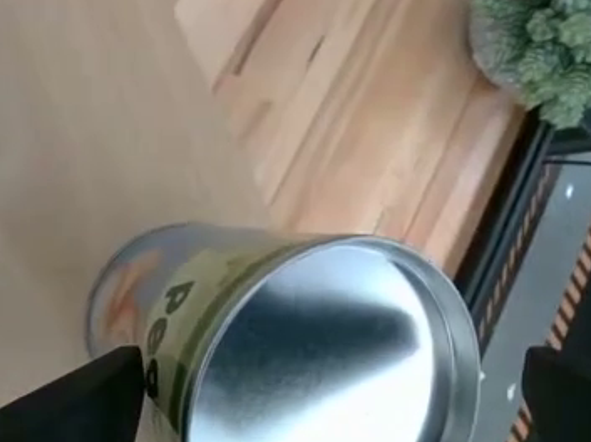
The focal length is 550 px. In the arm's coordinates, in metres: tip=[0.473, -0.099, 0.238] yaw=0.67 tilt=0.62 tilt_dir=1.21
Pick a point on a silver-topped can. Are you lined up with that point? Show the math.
Silver-topped can: at (320, 407)
Going straight down, the gripper lands at: (319, 358)
Offset right in the image ≈ 0.001 m
Offset up in the image ≈ -0.011 m
Image right, in the arm's axes = (cos(yaw), sin(yaw)) = (cos(0.67), sin(0.67)) = (0.784, 0.621)
Image up, in the arm's axes = (-sin(yaw), cos(yaw)) = (-0.621, 0.784)
Move = offset right * image right + offset up * image up = 0.001 * (0.784, 0.621) + (-0.011) * (-0.621, 0.784) = (0.008, -0.008) m
Target = tip + move = (0.473, -0.099) + (0.008, -0.008) = (0.481, -0.107) m
Length of the move = sqrt(0.008^2 + (-0.008)^2) = 0.011 m
Lined up (within 0.02 m)? 0.011 < 0.02, so yes
